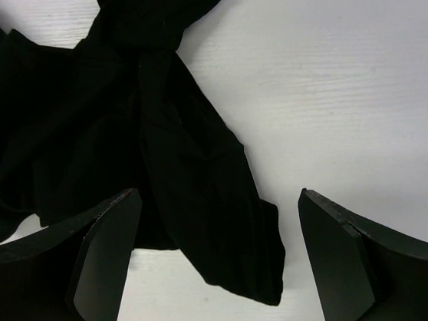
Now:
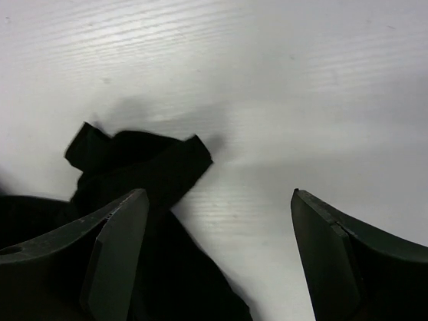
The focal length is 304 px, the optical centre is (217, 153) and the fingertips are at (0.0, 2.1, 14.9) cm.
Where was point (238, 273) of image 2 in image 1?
[235, 119]
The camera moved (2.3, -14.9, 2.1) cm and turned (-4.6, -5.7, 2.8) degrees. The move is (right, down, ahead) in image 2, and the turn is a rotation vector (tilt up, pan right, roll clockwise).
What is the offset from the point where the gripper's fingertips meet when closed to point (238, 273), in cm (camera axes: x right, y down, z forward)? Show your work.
In image 1: (235, 119)
Lens distortion: small
Without the rotation = (235, 119) rotated by (4.6, 5.7, -2.8) degrees = (264, 92)
Parallax in y = 92 - 273 = -181 px
Pixels from centre = 92 - 153 = -61 px
Depth = (focal length * move down - pixels from centre * move ahead) / parallax = (304 * (-14.9) - (-61) * 2.1) / (-181) = (-4529.6 - (-128.1)) / (-181) = -4401.5 / (-181) = 24.3 cm
Right of the camera = (x - centre x) * depth / focal length = (238 - 217) * 24.3 / 304 = 1.7 cm
Down from the camera = (y - centre y) * depth / focal length = (273 - 153) * 24.3 / 304 = 9.6 cm
Offset = (right, down, depth) - fingertips = (1.7, 9.6, 24.3) - (0.0, 2.1, 14.9) = (1.7, 7.5, 9.4) cm
If I closed now, would that point be between the fingertips? no
